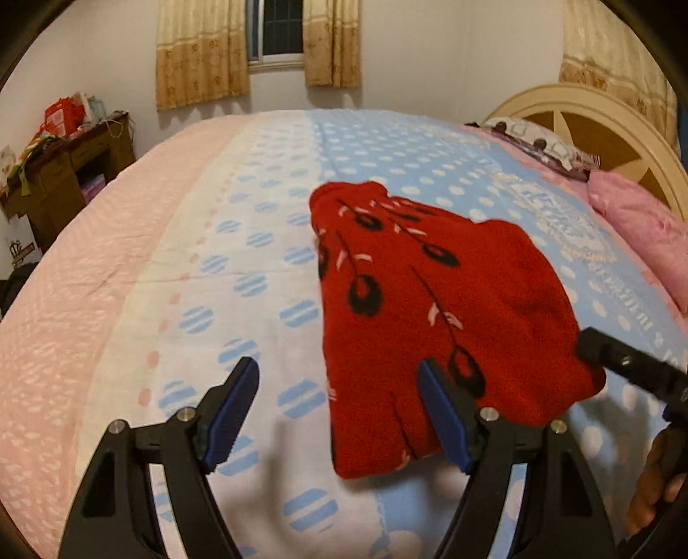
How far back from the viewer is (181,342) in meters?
0.189

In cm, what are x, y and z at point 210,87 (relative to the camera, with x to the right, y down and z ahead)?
(-92.7, -152.1, 132.9)

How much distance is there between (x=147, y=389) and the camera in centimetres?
15.6

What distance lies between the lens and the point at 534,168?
2.117 feet

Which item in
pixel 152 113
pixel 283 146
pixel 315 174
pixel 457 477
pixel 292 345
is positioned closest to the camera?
pixel 457 477

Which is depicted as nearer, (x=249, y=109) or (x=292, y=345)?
(x=292, y=345)

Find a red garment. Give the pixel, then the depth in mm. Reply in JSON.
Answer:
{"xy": [434, 318], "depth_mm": 143}

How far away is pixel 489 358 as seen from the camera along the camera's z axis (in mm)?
130

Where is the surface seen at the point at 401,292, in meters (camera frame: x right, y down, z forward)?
(0.039, 0.000, 0.155)

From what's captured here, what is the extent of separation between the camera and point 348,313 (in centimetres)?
14.9

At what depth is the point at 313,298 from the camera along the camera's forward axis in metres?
0.228

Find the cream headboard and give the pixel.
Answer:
(602, 124)

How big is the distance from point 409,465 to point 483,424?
0.305ft

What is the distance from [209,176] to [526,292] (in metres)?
0.500

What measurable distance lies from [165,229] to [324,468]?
336 millimetres

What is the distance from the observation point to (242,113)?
1606mm

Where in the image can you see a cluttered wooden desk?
(64,172)

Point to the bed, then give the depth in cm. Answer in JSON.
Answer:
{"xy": [258, 266], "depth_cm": 25.4}

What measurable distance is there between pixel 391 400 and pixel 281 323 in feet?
0.394

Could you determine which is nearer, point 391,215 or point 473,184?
point 391,215

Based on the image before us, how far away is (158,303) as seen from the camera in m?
0.214
